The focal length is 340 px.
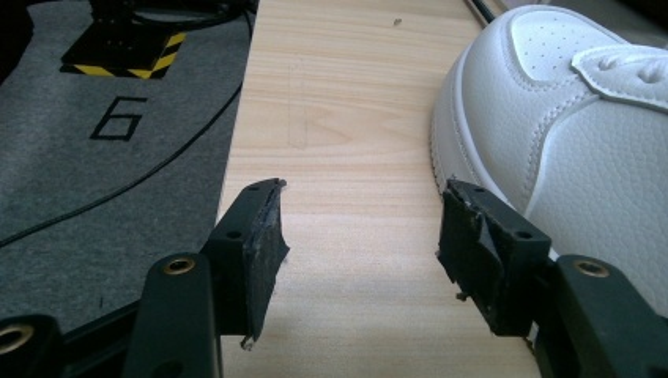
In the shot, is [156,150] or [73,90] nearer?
[156,150]

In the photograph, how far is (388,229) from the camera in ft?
0.48

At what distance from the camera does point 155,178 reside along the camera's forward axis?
949 millimetres

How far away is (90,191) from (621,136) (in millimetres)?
1083

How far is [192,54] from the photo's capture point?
1.35m

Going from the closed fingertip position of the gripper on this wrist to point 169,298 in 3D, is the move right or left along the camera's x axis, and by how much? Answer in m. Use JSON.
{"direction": "left", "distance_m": 0.038}

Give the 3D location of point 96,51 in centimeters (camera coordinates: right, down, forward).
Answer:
(-87.9, -51.3, 125.7)

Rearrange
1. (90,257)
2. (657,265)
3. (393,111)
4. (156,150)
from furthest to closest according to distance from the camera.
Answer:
1. (156,150)
2. (90,257)
3. (393,111)
4. (657,265)

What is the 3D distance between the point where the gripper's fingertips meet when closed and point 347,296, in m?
0.04

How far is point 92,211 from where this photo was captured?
863mm

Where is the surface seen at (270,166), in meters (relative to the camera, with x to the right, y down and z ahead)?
(-0.030, -0.011, 0.162)

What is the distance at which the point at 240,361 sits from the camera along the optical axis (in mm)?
109

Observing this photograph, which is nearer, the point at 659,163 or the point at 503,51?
the point at 659,163

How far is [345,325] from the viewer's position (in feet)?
0.39

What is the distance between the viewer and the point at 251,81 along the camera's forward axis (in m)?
0.20

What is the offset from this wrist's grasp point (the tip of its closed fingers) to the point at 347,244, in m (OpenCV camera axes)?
(-0.004, 0.015, 0.027)

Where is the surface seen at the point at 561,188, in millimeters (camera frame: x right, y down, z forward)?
(73, 0, 108)

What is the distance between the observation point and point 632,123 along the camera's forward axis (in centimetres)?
9.9

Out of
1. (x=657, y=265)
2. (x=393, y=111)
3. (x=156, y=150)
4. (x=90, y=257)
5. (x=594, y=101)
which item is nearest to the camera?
(x=657, y=265)

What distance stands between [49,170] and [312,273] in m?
1.11

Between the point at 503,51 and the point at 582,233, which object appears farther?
the point at 503,51

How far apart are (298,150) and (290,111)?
3.1cm

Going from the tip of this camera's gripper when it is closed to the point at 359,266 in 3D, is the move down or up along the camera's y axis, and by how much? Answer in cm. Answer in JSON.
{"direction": "down", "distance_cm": 2.3}

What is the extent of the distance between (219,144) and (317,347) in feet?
3.36

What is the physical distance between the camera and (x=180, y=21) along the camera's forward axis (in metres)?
1.44

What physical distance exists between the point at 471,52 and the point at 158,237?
2.810 ft

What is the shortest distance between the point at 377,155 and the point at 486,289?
0.349ft
